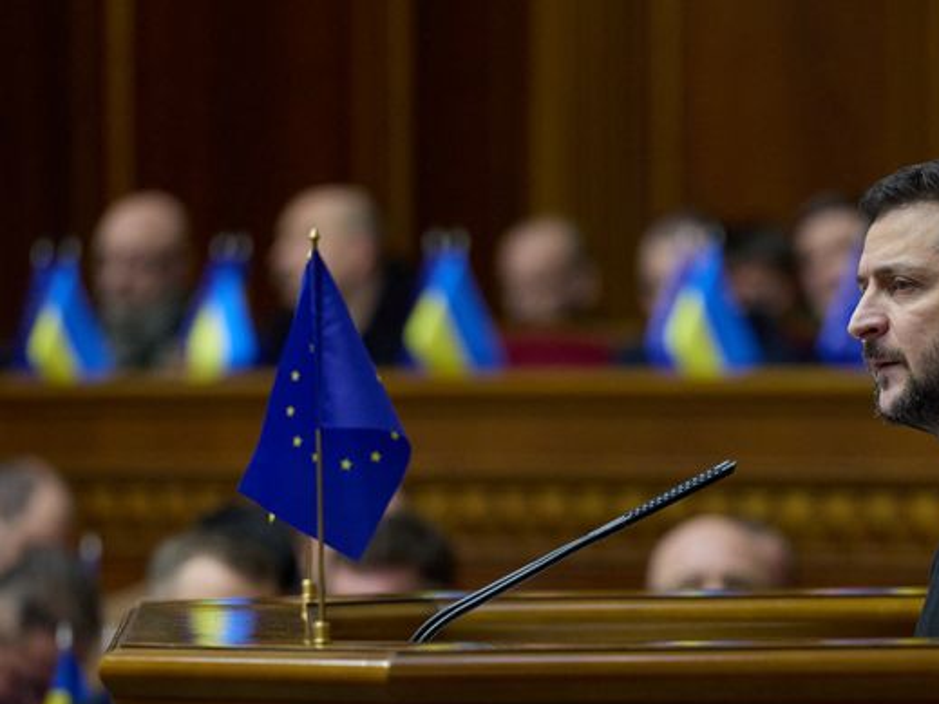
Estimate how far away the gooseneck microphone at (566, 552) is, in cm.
493.4
